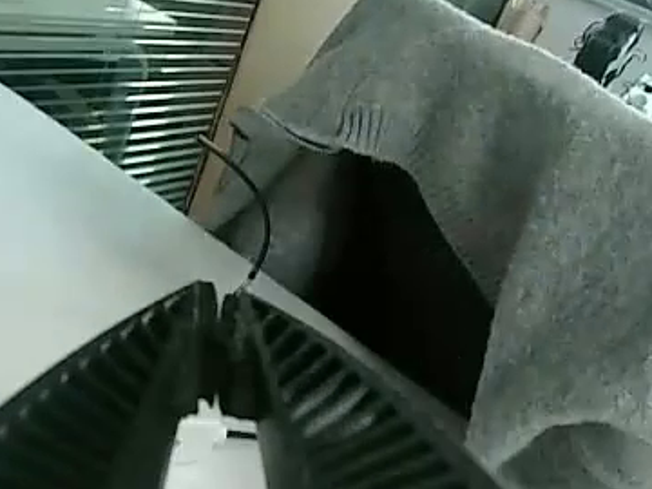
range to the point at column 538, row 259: 47.5 centimeters.
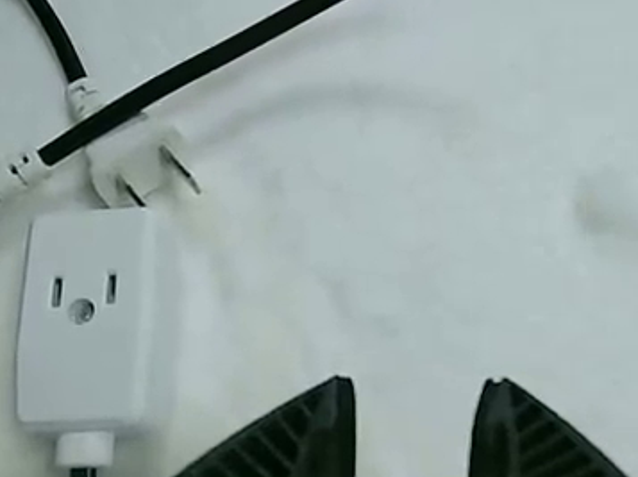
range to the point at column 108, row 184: 19.6 centimeters.
